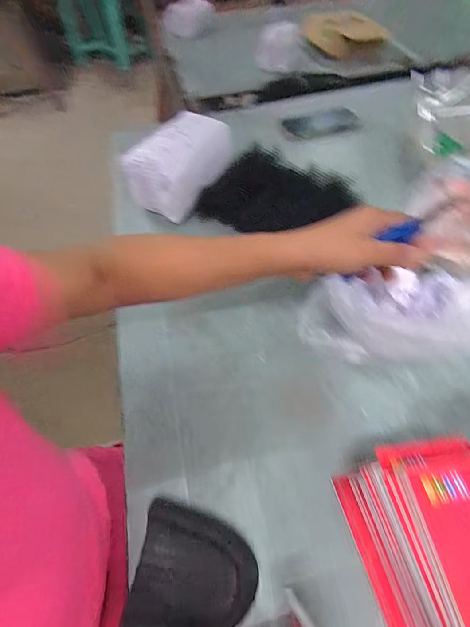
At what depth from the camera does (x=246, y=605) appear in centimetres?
27.2

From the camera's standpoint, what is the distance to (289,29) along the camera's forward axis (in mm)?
1500

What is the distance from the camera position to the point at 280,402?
1.247 feet

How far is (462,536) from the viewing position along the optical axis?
0.231 m

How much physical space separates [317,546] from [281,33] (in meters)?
1.861

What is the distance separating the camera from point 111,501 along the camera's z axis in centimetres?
35.2

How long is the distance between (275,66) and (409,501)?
79.27 inches

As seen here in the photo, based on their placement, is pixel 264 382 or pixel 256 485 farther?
pixel 264 382

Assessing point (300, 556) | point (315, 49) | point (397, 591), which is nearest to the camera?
point (397, 591)

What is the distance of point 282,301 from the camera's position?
0.465 meters

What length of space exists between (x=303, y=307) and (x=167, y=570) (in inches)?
12.80

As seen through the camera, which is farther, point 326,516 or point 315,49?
point 315,49

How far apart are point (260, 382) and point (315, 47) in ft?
5.612

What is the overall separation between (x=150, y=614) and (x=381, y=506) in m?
0.212

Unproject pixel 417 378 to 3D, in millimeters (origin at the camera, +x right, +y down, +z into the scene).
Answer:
(223, 79, 394)

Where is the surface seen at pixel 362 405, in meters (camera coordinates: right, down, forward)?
(0.147, 0.107, 0.373)

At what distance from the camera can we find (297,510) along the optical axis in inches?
12.65

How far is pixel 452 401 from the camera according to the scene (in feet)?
1.265

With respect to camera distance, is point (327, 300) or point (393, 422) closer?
point (393, 422)

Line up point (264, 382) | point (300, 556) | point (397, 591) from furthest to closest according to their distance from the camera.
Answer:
point (264, 382) → point (300, 556) → point (397, 591)

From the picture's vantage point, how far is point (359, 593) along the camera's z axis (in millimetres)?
284

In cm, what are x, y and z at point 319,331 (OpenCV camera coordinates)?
(11.0, 2.3, 42.3)

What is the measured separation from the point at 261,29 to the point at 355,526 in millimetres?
1933
